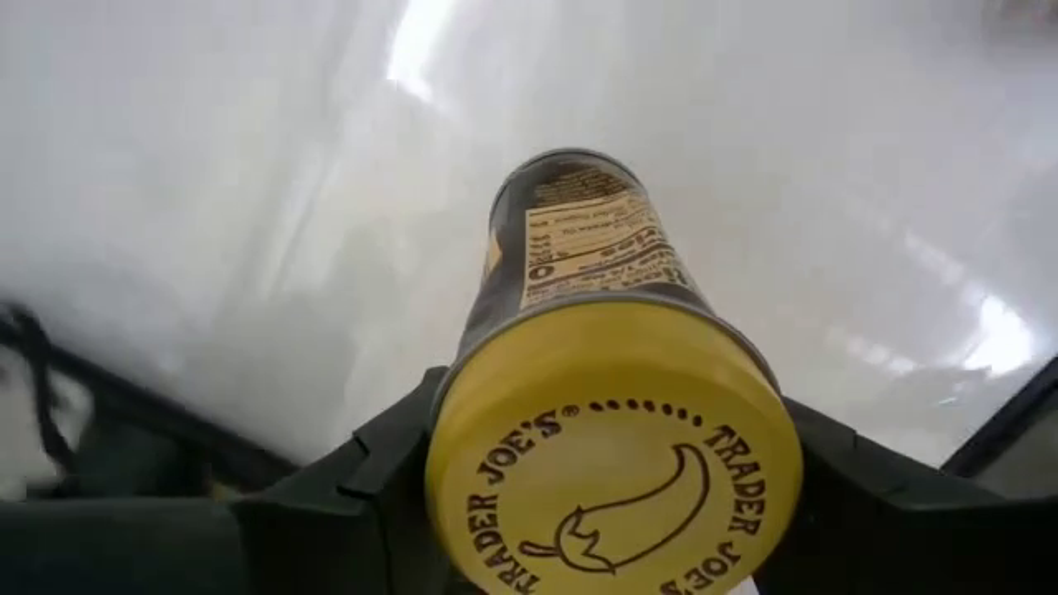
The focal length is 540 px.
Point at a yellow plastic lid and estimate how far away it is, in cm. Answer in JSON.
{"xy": [615, 461], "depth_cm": 6.5}
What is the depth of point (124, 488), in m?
0.23
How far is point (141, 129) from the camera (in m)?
0.22
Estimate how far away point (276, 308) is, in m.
0.25
